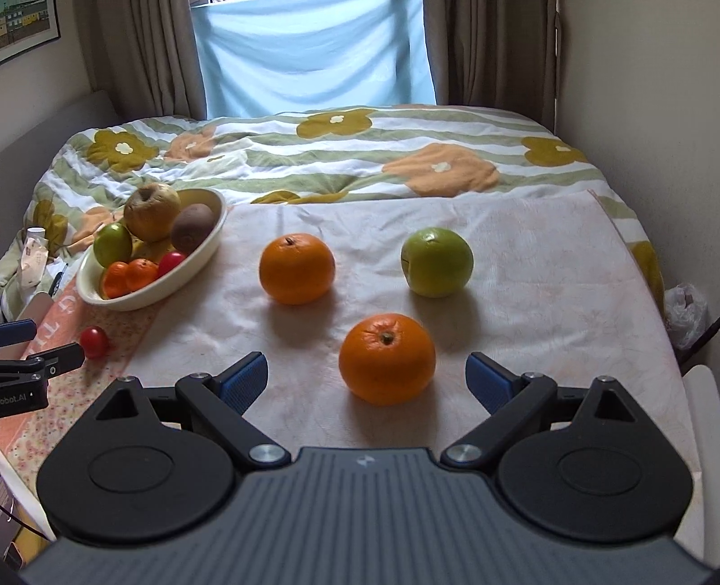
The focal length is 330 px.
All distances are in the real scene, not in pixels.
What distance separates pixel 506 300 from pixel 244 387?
212mm

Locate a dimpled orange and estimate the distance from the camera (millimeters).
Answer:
(386,357), 179 millimeters

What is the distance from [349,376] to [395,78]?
1.536 metres

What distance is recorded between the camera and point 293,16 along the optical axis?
1159 mm

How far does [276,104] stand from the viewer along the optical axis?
1452 millimetres

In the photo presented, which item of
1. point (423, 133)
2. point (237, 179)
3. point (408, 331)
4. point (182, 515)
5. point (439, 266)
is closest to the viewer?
point (182, 515)

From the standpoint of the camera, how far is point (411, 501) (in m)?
0.043

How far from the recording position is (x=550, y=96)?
1098mm

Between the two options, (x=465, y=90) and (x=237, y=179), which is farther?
(x=465, y=90)

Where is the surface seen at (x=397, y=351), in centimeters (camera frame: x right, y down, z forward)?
(1.9, 4.1, 18.0)

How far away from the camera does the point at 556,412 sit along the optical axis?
75 mm

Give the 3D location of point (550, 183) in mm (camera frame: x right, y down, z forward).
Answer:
(441, -220, 685)

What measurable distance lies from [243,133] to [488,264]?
107.3cm

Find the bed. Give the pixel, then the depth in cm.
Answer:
(540, 251), 28.5 cm

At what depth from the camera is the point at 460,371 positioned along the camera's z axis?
210mm

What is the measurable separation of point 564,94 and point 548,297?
50.32 inches

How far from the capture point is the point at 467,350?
222 mm

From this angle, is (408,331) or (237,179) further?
(237,179)

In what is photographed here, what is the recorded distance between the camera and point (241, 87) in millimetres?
1395
